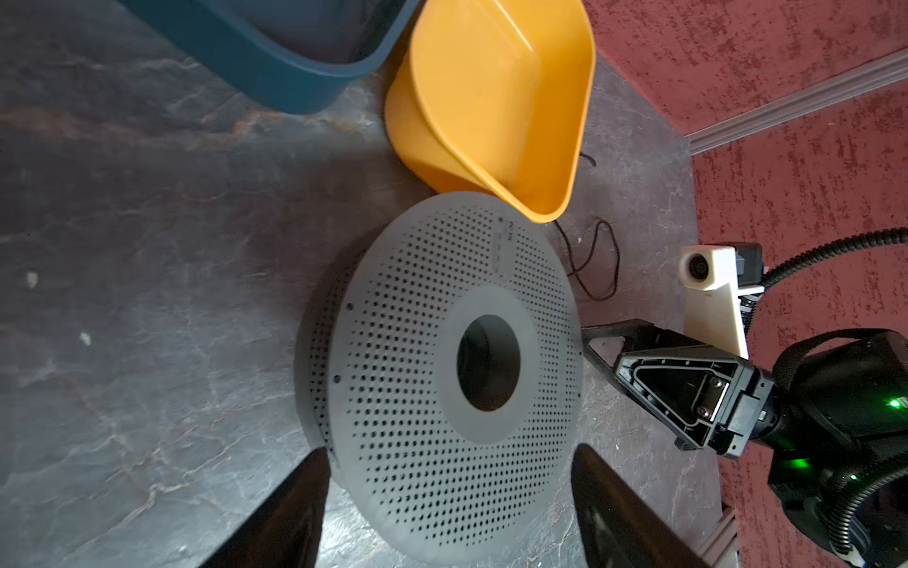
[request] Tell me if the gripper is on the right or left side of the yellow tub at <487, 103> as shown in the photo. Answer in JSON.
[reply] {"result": "left"}
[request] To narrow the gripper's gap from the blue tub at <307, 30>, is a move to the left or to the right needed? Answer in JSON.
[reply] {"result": "left"}
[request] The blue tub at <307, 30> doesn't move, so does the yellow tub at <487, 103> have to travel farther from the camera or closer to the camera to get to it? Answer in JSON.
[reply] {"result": "closer"}
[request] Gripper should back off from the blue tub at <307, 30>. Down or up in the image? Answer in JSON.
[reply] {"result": "down"}
